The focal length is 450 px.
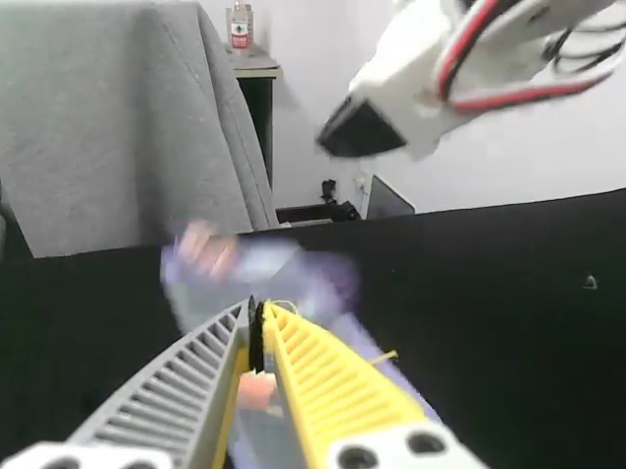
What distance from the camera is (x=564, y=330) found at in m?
0.41

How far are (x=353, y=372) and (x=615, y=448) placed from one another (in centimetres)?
31.0

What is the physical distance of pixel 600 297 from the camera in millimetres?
463

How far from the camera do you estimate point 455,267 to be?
49.4 centimetres

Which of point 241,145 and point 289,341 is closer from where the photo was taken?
point 289,341

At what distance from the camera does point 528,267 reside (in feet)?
1.65

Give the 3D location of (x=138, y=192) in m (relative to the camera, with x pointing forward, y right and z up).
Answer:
(0.524, -0.205, 0.049)

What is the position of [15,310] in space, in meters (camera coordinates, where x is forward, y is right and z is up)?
(0.396, -0.265, -0.068)

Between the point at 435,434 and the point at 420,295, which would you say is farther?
the point at 420,295

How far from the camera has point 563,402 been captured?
0.34 metres

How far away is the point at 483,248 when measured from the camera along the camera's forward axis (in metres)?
0.53

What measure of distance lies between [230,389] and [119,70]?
0.46 meters

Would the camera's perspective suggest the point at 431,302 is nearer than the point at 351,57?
Yes

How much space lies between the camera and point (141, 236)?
54.9 centimetres

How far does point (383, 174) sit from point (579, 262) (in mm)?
1082

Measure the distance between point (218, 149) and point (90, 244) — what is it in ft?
0.61

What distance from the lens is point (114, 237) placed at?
52.5 centimetres
